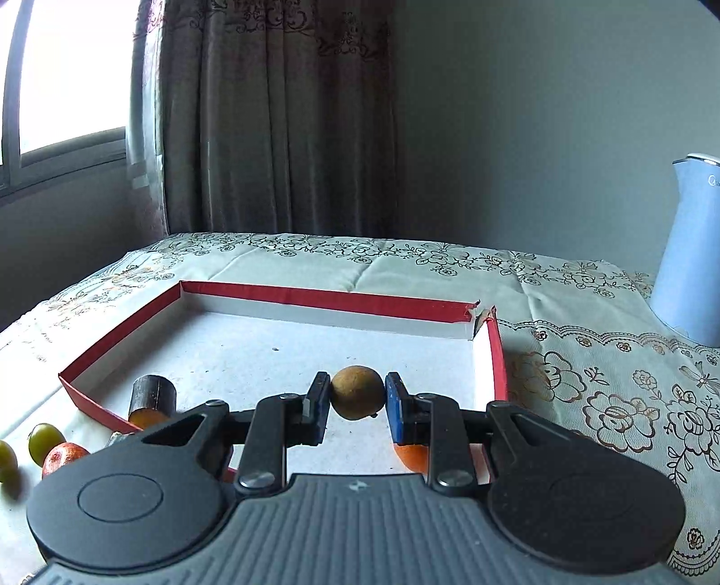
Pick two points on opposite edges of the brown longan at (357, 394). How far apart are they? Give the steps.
True size ≈ 2.1 cm
Edges: (357, 365), (357, 420)
Apparent size = 420 - 365 = 55 px
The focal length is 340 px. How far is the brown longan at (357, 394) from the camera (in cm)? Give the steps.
Distance from the camera = focal length · true size / apparent size = 340 · 2.1 / 55 = 13.0 cm
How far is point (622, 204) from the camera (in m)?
0.720
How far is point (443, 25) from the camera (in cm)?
86.9
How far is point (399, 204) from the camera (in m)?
1.267
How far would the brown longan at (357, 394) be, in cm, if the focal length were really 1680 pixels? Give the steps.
Distance from the camera = focal length · true size / apparent size = 1680 · 2.1 / 55 = 64.1 cm
